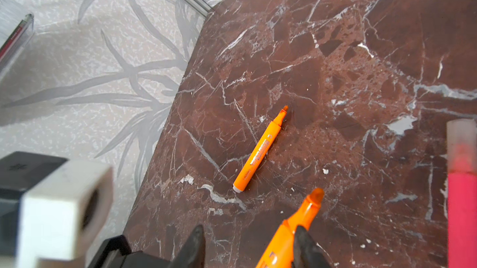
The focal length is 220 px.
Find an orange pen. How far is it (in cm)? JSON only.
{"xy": [243, 178], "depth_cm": 28.8}
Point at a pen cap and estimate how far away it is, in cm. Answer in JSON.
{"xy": [460, 128], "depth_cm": 15.5}
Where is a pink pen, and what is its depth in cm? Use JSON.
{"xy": [465, 212], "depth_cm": 13.8}
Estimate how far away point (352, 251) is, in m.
0.183
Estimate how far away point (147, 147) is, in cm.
63.8
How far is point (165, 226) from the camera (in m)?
0.404
